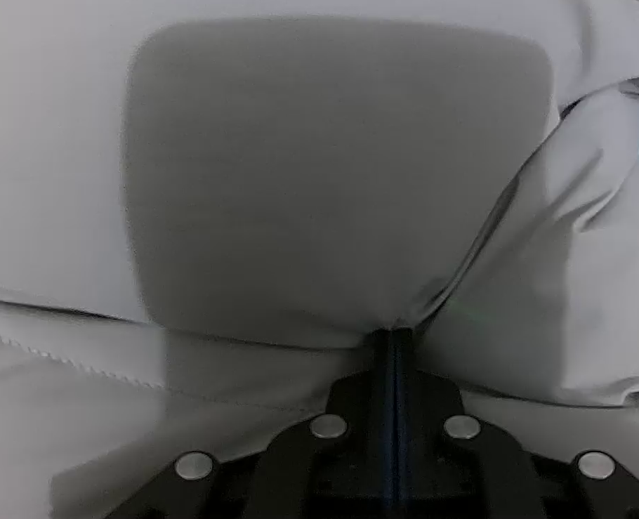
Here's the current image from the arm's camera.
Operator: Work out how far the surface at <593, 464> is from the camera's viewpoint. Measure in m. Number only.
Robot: 0.06
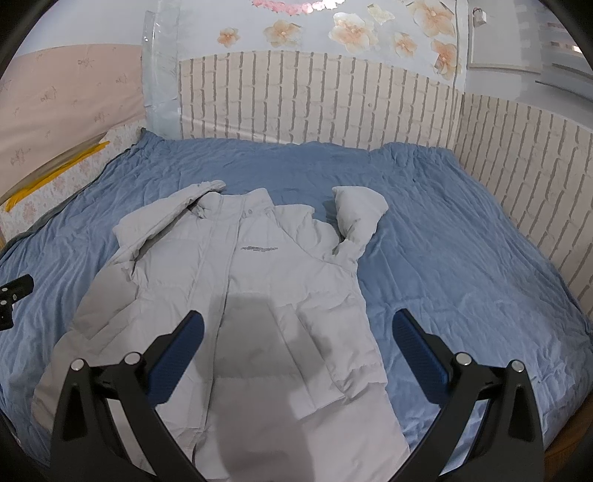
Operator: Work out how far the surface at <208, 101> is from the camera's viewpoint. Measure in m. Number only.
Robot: 1.14
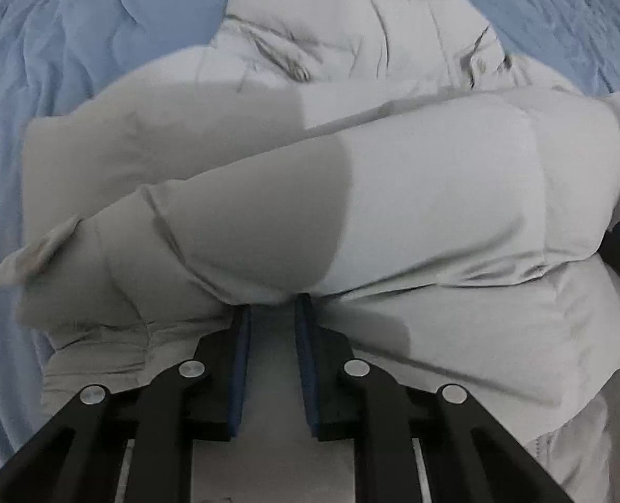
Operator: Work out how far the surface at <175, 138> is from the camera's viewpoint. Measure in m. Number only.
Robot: 0.14
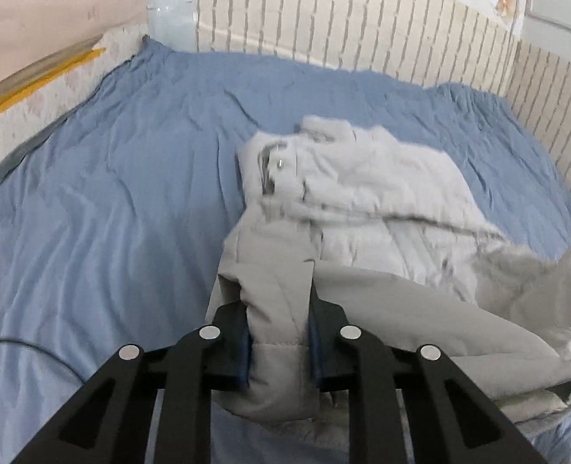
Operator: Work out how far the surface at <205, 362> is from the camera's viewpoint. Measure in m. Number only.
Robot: 0.07
